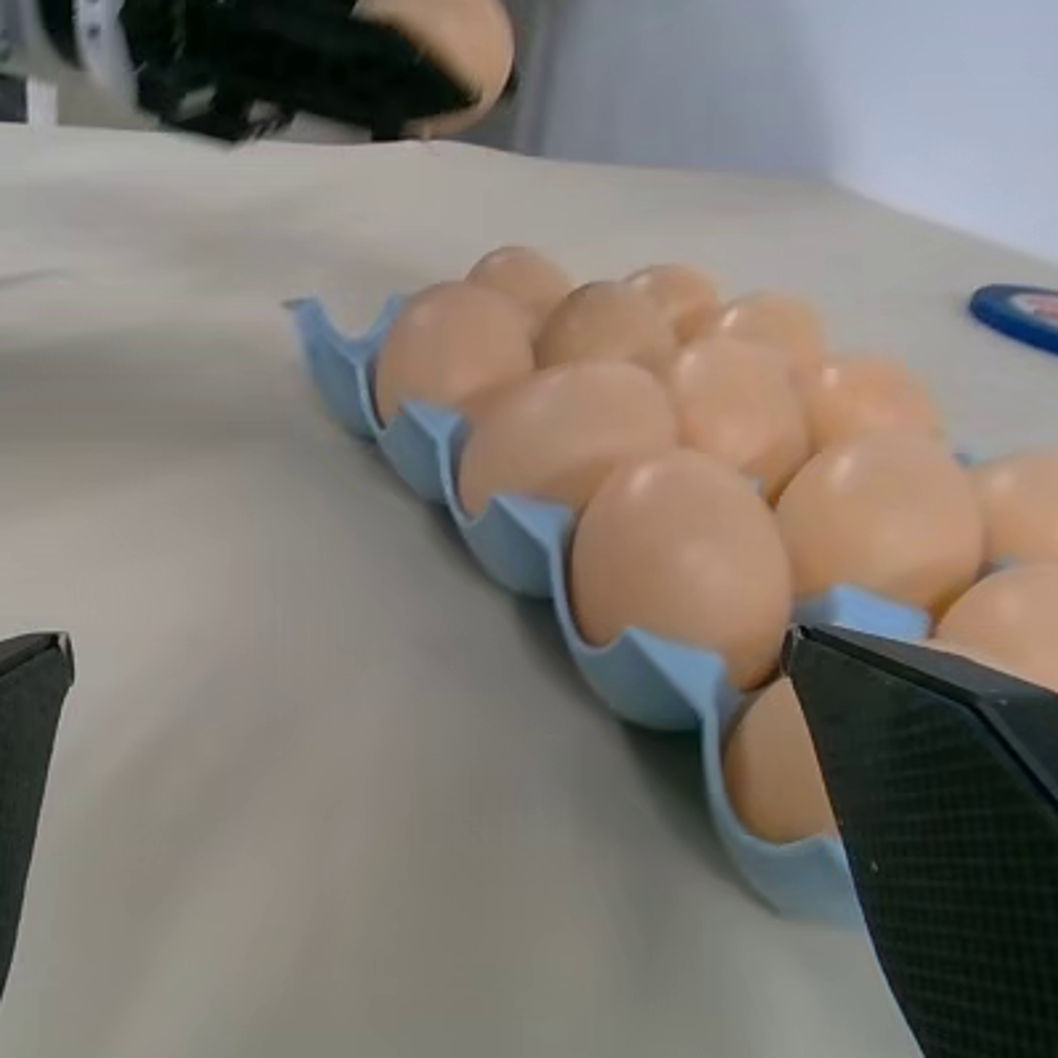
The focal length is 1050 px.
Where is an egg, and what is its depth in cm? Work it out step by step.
Position in the image: (677, 555)
Opposite edges: (575, 527), (791, 592)
Span in the image = sqrt((791 - 575)**2 + (592 - 527)**2) = 226 px
Real span ~ 4.1 cm
Distance = focal length * real span / span in the image = 1050 * 4.1 / 226 = 19.0 cm
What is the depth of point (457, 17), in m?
0.28
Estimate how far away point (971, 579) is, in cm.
20.8
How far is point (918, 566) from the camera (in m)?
0.20
